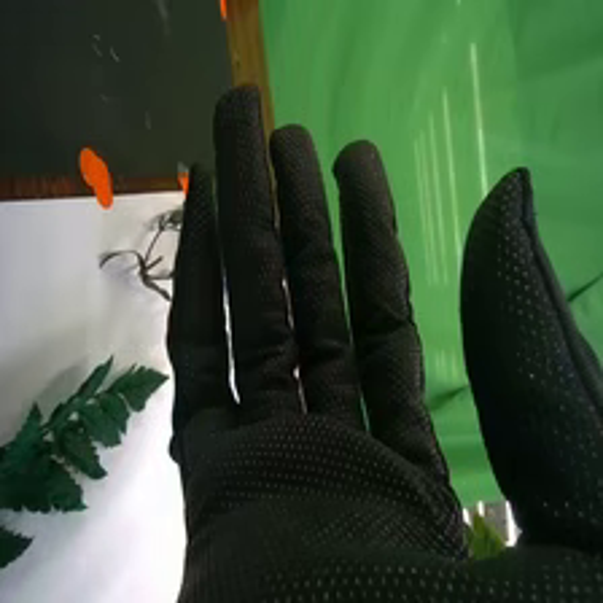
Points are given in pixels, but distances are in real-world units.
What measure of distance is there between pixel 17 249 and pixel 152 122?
0.099 meters

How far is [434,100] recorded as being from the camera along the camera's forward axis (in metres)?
1.006

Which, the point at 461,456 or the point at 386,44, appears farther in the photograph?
the point at 461,456

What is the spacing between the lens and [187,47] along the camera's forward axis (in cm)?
29.6

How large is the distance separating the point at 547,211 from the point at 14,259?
136.2 centimetres

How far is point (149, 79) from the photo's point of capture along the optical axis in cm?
24.2

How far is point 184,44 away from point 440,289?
1143mm

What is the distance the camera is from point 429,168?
108.1cm

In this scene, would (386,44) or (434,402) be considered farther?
(434,402)

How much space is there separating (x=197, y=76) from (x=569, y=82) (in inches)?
45.79

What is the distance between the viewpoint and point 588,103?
0.955 m

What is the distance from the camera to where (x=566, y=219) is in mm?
1052

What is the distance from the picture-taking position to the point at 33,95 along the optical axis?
0.176m

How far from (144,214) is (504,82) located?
43.72 inches

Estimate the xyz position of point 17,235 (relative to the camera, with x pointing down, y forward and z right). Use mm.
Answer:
(-21, 180, -171)

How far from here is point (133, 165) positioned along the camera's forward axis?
0.706 ft

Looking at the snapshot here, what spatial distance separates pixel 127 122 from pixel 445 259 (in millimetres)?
1176

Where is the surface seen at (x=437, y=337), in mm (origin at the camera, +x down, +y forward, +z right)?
(90, 1271, 558)

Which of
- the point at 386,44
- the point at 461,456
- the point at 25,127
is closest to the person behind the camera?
the point at 25,127

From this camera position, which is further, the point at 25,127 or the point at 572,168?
the point at 572,168

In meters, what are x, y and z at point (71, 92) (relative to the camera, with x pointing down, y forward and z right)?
(-0.073, 0.190, -0.147)

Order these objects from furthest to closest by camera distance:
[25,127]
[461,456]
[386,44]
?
[461,456] → [386,44] → [25,127]

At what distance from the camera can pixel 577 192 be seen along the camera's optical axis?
102.7 centimetres
